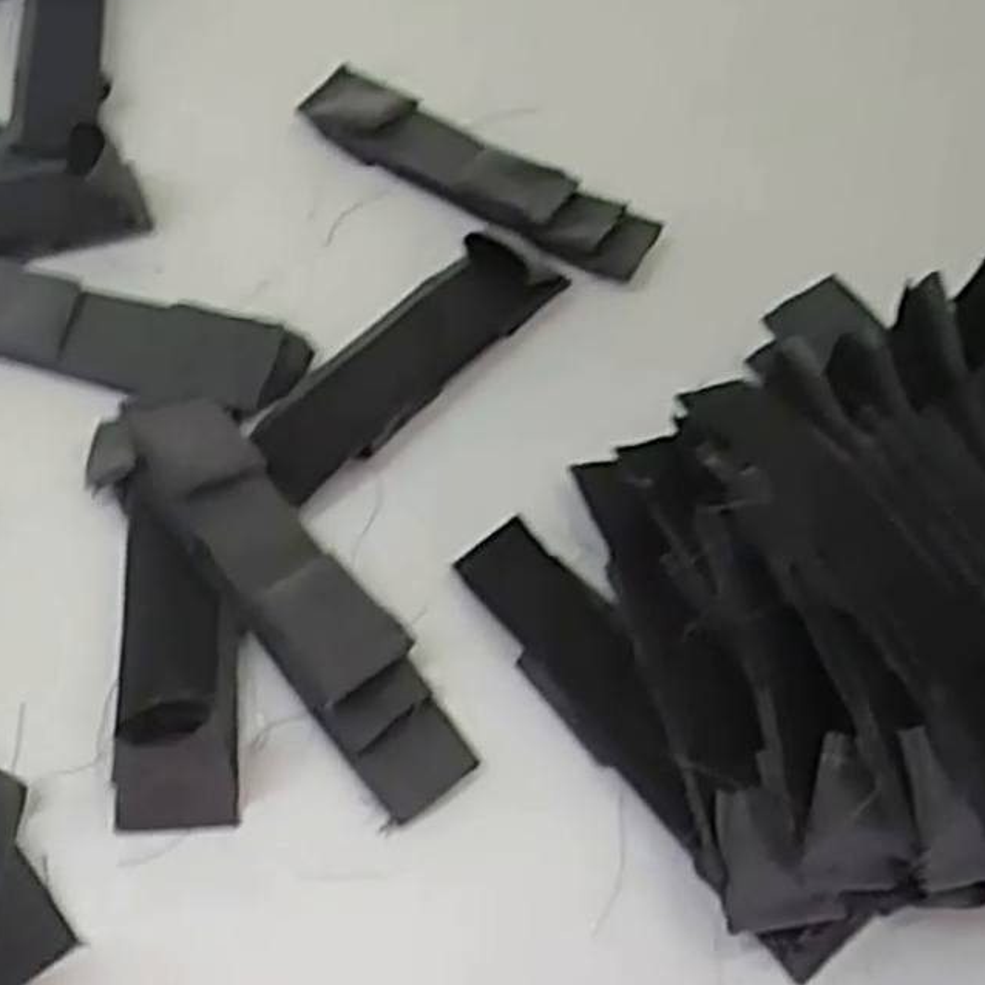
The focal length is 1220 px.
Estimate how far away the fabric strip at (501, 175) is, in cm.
63.3
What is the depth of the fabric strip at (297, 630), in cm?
48.3
